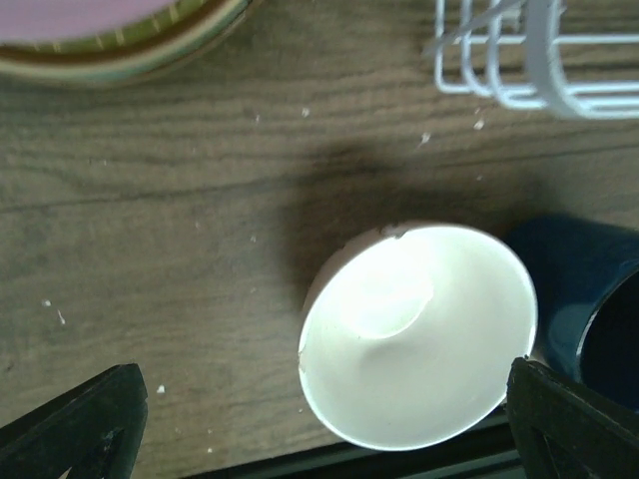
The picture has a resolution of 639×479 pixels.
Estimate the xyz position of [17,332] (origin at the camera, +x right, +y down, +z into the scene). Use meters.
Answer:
(-0.164, 0.048, 0.207)

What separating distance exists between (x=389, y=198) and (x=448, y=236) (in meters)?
0.054

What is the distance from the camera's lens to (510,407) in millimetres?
93

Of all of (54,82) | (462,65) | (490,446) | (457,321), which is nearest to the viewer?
(54,82)

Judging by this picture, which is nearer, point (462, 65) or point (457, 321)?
point (462, 65)

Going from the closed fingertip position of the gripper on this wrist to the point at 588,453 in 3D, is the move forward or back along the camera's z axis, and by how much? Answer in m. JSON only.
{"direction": "back", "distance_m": 0.029}

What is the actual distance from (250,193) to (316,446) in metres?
0.178

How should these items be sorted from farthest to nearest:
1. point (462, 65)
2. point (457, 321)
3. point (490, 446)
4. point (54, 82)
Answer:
point (490, 446) > point (457, 321) > point (462, 65) > point (54, 82)

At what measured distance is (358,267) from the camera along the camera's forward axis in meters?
0.227

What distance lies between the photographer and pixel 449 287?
0.226 m

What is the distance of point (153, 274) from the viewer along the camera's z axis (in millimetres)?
212

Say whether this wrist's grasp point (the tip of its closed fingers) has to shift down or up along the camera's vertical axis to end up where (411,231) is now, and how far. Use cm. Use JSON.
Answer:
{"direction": "up", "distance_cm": 4.0}

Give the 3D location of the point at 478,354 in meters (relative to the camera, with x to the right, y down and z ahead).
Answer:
(0.084, 0.061, 0.211)

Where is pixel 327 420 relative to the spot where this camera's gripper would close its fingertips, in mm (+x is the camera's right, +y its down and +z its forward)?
(1, 47, 85)

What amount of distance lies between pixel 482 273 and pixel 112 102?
20.2 centimetres

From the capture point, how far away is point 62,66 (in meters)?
0.144

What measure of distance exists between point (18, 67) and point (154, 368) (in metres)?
0.163

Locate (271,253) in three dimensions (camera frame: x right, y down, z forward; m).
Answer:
(-0.030, 0.006, 0.221)

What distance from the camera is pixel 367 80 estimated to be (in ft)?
0.669

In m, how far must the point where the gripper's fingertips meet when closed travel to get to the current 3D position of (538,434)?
0.047

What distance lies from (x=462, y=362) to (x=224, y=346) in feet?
0.449

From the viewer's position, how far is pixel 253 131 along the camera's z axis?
201 millimetres

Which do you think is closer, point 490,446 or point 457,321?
point 457,321

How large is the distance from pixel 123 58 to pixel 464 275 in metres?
0.189

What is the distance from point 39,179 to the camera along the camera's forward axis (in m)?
0.188

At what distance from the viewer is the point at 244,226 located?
214 millimetres

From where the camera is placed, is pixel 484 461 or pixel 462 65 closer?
pixel 462 65
